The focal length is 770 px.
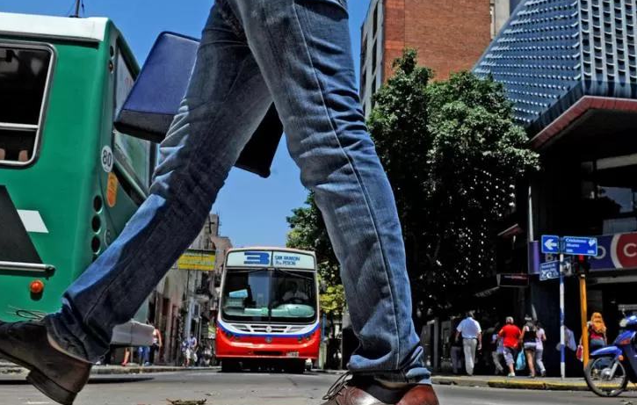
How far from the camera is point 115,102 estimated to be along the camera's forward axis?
7.27m

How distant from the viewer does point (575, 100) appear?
70.6ft

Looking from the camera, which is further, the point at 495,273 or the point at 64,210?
the point at 495,273

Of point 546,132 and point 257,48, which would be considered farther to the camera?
point 546,132

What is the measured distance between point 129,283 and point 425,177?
74.0 ft

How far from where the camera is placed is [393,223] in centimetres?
223

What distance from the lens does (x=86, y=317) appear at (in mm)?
2393

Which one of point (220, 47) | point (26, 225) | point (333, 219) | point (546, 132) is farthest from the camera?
point (546, 132)

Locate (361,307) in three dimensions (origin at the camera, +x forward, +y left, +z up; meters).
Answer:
(2.19, -0.12, -0.30)

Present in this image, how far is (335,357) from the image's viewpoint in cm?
5188

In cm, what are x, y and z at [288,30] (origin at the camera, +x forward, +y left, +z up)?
(226, 9, 51)

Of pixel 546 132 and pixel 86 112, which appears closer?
pixel 86 112

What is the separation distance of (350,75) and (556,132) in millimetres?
22154

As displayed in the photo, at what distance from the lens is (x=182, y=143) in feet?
8.71

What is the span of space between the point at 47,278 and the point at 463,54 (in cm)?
4426

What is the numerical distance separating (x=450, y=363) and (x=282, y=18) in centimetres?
3372

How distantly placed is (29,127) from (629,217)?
2040 centimetres

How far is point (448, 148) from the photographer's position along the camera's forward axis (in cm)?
2396

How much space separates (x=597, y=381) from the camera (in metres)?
10.7

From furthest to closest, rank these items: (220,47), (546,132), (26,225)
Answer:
1. (546,132)
2. (26,225)
3. (220,47)

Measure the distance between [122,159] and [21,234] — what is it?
1.65m

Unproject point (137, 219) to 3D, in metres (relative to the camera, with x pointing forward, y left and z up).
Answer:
(2.55, 0.60, -0.06)

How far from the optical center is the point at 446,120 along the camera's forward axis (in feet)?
80.7
